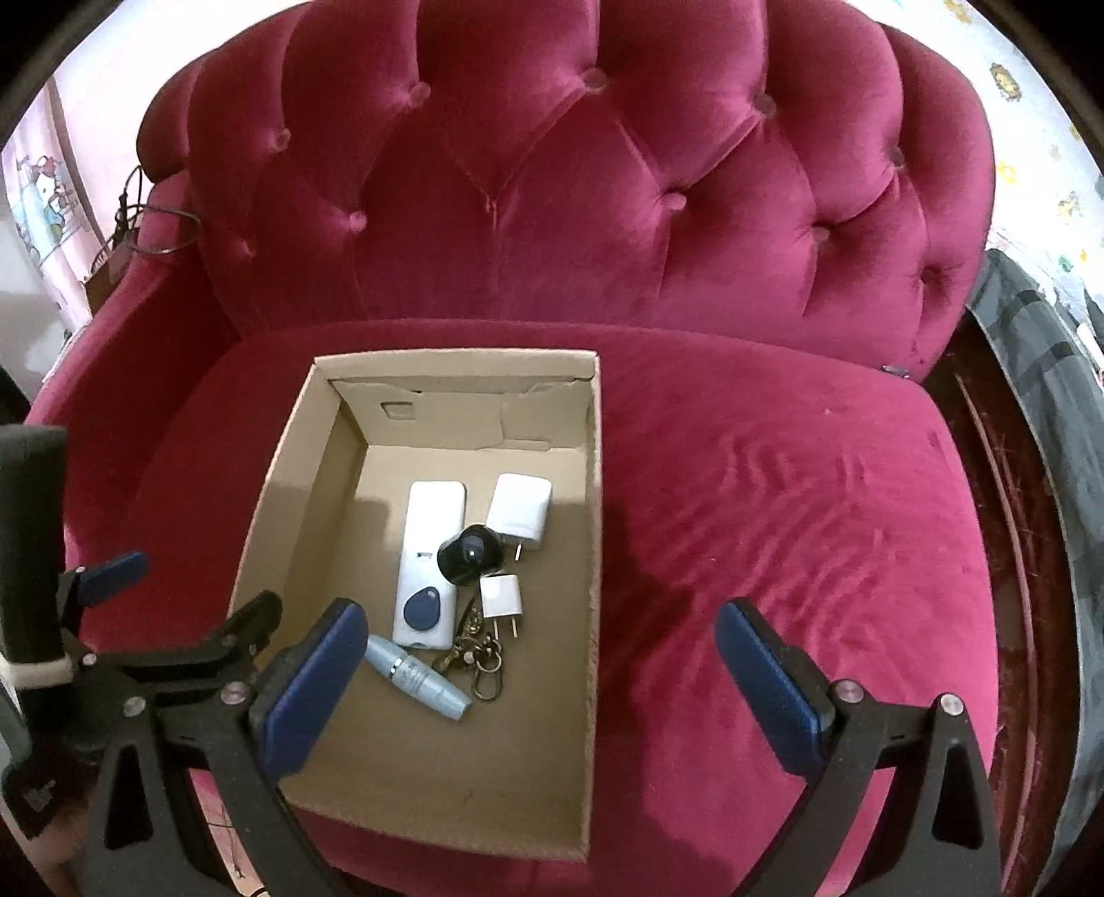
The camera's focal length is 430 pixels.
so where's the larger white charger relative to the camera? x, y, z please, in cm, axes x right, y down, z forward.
(-1.7, 2.4, 31.2)
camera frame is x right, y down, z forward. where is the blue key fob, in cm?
(-8.7, 9.3, 28.5)
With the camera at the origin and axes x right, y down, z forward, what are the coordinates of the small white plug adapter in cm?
(-3.0, 8.3, 28.2)
